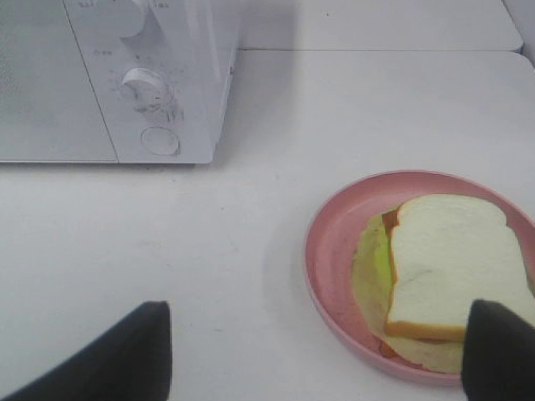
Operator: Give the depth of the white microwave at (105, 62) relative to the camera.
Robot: Roughly 17.5 in from the viewpoint.
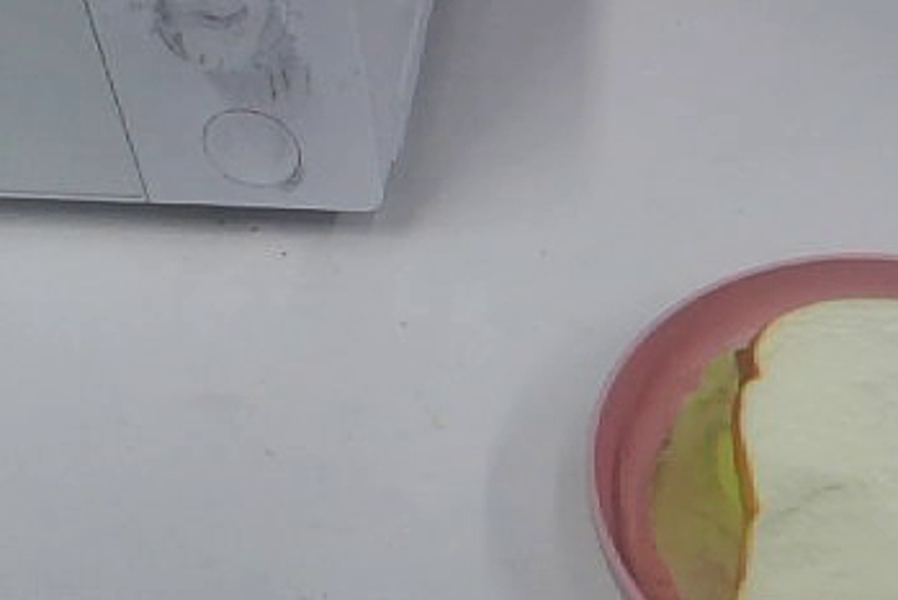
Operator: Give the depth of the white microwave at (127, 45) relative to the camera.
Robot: Roughly 18.1 in from the viewpoint.
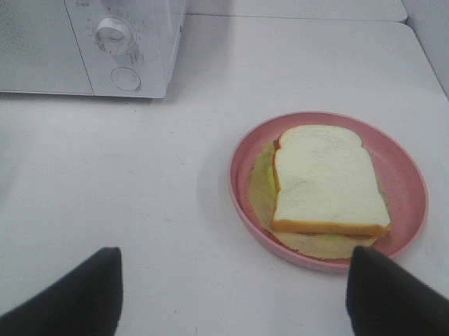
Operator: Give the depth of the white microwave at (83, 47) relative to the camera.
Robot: Roughly 18.2 in from the viewpoint.
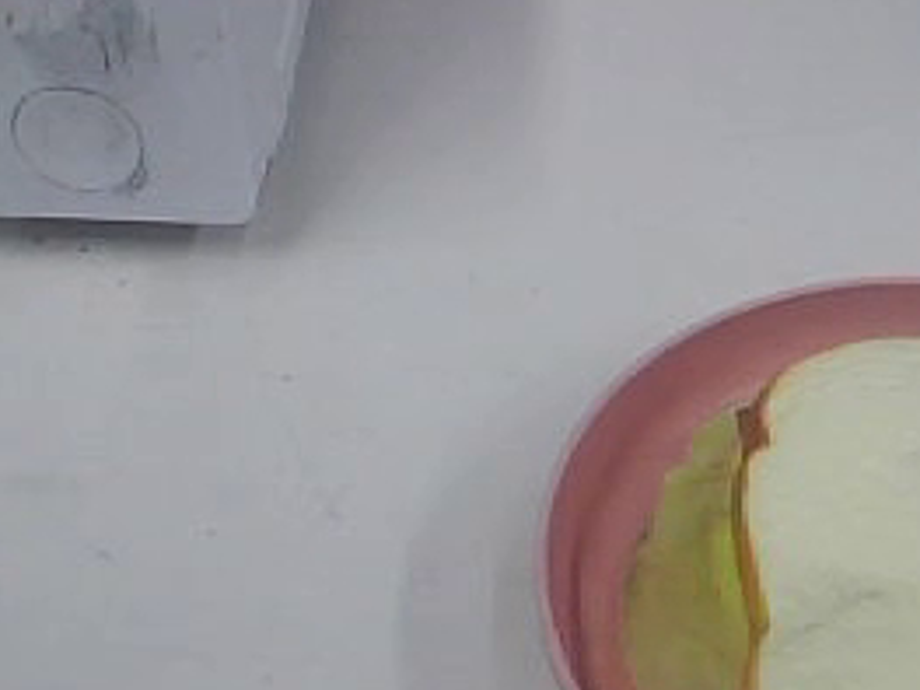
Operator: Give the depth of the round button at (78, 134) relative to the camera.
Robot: Roughly 19.4 in from the viewpoint.
